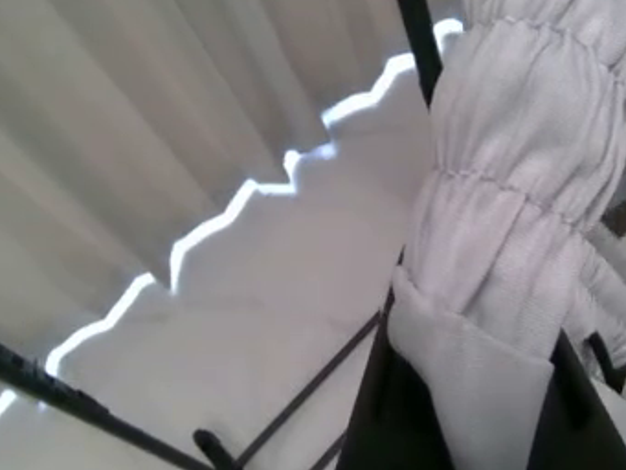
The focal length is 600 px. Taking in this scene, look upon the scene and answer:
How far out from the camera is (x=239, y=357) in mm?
1408

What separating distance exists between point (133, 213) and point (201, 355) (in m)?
0.379

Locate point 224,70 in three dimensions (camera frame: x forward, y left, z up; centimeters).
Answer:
(144.9, 19.6, 38.1)

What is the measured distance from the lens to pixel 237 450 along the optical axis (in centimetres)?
126.9

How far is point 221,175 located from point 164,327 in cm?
41.6

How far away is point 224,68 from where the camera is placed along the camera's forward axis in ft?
4.755

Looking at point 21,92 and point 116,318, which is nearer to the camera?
point 21,92

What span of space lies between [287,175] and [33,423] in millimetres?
865

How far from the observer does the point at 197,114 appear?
1.490 meters

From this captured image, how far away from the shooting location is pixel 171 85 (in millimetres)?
1416

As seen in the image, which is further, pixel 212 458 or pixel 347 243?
pixel 347 243

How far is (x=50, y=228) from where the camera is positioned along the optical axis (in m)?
1.400

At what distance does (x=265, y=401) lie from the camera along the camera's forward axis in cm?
131.5

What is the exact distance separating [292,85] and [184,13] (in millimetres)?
326

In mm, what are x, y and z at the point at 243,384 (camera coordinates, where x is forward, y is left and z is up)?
(1360, 150, -337)

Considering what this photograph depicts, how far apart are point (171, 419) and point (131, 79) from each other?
0.745 meters

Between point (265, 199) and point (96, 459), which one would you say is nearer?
point (96, 459)

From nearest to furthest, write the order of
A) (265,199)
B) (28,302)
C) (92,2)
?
(92,2), (28,302), (265,199)

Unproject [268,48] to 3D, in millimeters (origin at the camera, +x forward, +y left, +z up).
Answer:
(1475, 97, 444)

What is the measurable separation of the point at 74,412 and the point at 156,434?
590 millimetres

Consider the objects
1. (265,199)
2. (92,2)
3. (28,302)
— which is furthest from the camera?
(265,199)

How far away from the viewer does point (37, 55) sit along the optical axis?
122.8 centimetres

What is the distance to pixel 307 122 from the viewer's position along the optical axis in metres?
1.650
